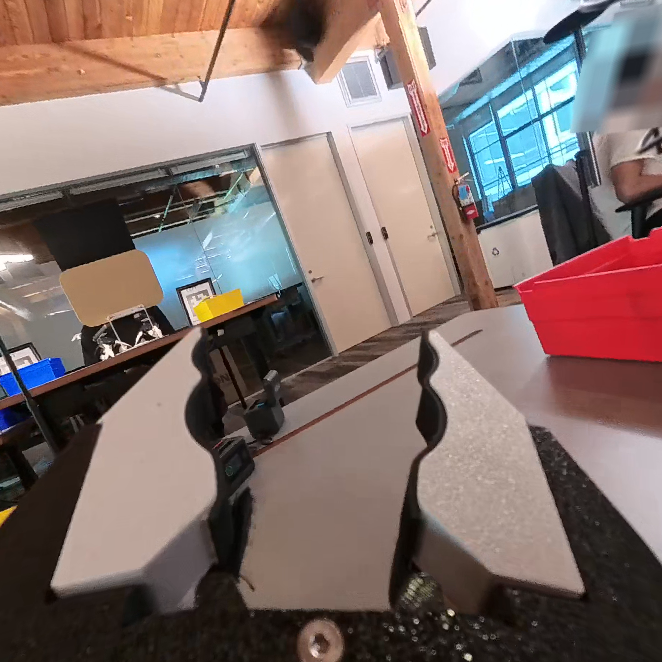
| pixel column 498, row 593 distance from lens | 5.8 centimetres |
| pixel column 110, row 78 distance from lens | 361.5 centimetres |
| pixel column 118, row 559 distance from lens | 5.8 centimetres |
| pixel column 548, row 494 distance from lens | 7.3 centimetres |
| pixel column 279, row 529 distance from lens | 35.3 centimetres |
| pixel column 538, row 615 distance from lens | 5.4 centimetres |
| depth to pixel column 352, row 280 | 486.6 centimetres |
